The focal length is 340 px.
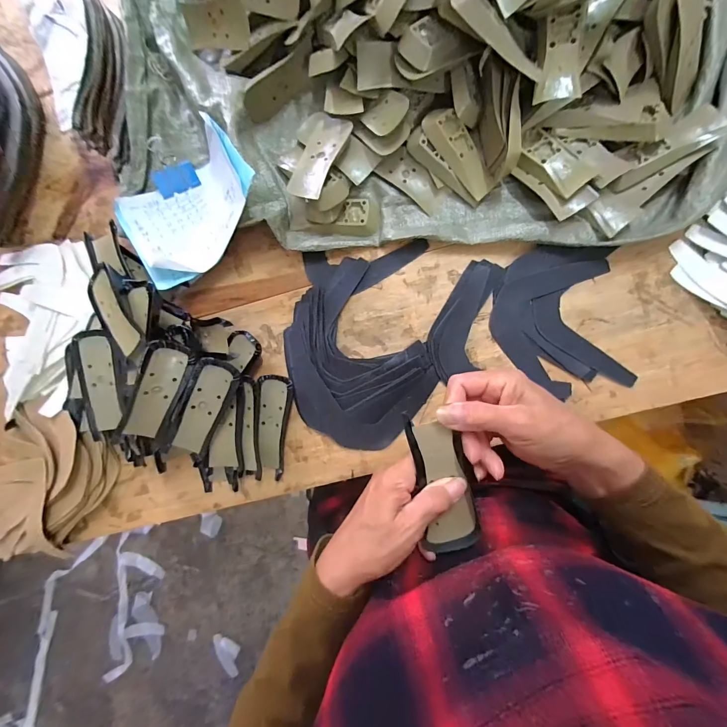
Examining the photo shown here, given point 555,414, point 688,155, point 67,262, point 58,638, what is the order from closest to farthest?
point 555,414, point 688,155, point 67,262, point 58,638

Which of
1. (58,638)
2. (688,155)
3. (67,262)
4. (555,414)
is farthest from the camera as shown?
(58,638)

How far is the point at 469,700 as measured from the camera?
15.6cm

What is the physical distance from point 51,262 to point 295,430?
0.37m

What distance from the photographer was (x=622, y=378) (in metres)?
0.36

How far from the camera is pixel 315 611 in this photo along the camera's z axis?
9.66 inches

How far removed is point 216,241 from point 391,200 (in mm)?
217

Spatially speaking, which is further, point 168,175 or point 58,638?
point 58,638

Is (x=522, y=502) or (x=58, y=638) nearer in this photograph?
(x=522, y=502)

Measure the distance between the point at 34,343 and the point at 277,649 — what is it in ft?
1.44

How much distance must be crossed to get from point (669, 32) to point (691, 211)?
175 millimetres

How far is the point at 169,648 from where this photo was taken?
1.11 meters

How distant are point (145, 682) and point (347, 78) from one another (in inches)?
66.85

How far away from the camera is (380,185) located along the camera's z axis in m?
0.40

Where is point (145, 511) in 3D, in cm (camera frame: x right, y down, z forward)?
(-26.4, 17.9, 40.7)

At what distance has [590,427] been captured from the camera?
0.25m

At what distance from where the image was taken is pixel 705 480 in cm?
96.6

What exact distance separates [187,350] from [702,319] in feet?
1.78

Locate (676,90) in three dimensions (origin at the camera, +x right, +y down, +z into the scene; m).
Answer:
(0.352, -0.307, 0.379)

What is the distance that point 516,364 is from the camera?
0.38 m

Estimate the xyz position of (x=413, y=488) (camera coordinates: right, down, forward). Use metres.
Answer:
(0.040, 0.101, 0.271)

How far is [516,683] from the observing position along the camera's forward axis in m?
0.16

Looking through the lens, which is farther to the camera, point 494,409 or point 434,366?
point 434,366
